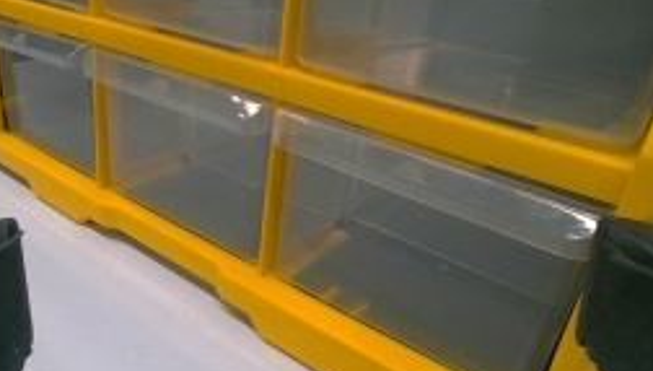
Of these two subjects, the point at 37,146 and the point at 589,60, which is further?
the point at 37,146

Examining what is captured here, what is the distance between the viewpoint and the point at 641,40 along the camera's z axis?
0.516 ft

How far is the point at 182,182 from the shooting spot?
0.916 ft

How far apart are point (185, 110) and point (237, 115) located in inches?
1.15

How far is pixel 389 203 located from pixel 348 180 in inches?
0.72

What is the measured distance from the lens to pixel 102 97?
11.36 inches

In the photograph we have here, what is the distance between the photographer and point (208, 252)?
26.8 centimetres

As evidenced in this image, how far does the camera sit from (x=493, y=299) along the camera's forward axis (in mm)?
205

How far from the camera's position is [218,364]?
235 millimetres

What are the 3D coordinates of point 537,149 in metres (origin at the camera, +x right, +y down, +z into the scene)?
(0.060, -0.010, 0.171)

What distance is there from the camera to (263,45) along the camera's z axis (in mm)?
219

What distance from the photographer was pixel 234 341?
25.0 cm

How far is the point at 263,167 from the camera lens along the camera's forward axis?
0.243 metres

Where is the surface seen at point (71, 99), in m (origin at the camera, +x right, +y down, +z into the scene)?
(-0.151, -0.051, 0.317)

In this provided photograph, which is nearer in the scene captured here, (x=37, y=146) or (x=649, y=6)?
(x=649, y=6)

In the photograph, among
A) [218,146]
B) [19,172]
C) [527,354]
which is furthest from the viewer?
[19,172]

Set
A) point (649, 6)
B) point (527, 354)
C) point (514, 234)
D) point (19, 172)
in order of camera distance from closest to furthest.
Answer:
1. point (649, 6)
2. point (514, 234)
3. point (527, 354)
4. point (19, 172)

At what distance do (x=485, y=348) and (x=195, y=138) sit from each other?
0.506 ft

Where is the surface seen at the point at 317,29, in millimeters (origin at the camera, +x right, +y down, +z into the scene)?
(-4, -56, 204)

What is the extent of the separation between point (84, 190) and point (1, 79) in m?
0.115

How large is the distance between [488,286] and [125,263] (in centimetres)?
18.5

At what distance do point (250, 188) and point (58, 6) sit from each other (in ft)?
0.495

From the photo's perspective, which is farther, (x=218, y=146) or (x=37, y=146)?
(x=37, y=146)
